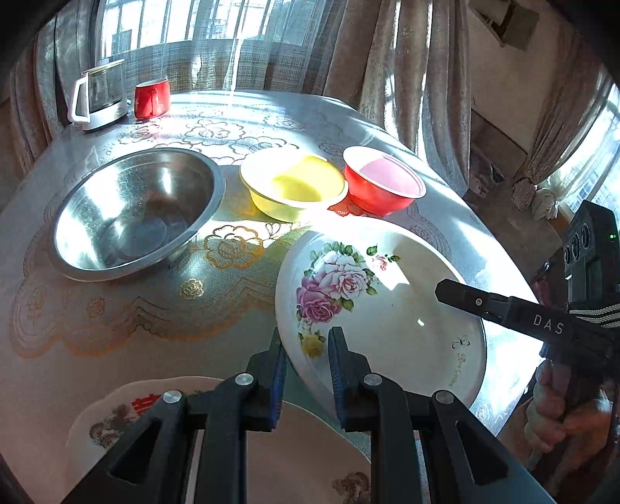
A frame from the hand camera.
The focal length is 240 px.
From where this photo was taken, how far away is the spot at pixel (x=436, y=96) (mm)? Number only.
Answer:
782
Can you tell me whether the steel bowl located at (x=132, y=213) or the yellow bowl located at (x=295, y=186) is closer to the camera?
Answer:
steel bowl
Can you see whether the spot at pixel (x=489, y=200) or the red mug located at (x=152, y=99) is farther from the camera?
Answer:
spot at pixel (x=489, y=200)
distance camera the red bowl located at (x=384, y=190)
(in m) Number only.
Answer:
0.246
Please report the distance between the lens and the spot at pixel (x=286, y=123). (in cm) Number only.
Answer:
43.5
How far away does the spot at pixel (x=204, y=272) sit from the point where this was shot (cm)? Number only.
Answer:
19.0
